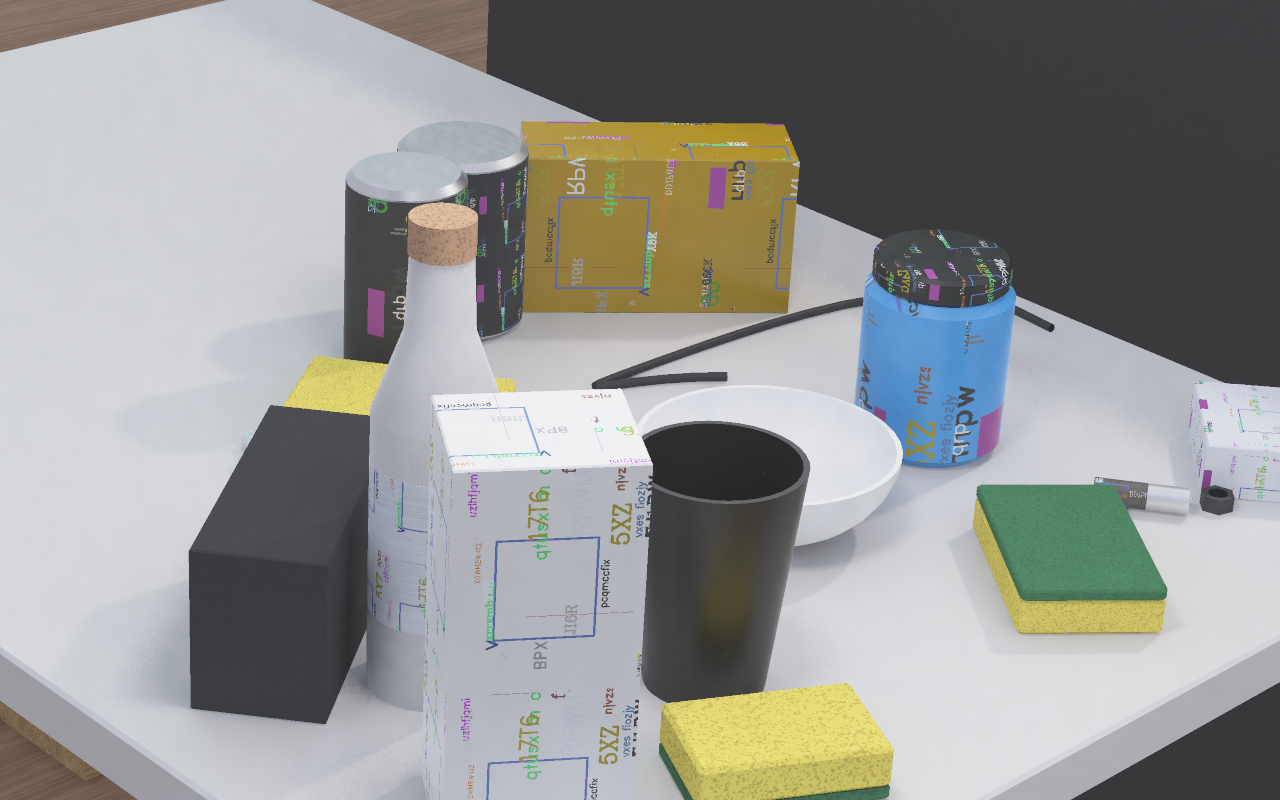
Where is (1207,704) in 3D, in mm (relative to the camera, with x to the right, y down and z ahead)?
(271, 146, 1473)

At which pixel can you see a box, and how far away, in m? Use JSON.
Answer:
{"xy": [658, 217], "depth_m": 1.782}

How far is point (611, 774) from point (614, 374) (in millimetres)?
465

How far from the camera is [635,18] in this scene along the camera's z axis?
236.4cm

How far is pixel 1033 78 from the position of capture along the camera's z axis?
6.870ft

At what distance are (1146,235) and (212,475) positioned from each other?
2.435 ft

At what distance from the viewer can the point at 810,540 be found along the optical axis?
60.35 inches

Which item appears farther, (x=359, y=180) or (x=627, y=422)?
(x=359, y=180)

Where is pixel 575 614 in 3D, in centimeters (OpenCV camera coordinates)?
(-2.6, 8.7, 124.8)

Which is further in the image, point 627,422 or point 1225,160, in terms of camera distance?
point 1225,160

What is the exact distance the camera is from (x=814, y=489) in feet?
5.270

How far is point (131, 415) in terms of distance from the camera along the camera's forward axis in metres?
1.653

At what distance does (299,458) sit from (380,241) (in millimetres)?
237

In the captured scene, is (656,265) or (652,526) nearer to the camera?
(652,526)

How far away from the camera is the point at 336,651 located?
1391 millimetres

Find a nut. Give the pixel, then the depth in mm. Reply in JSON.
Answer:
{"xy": [1217, 500], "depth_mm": 1611}

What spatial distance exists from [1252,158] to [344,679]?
823 mm

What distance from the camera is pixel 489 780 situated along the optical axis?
1276mm

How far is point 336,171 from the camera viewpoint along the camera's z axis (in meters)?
1.984
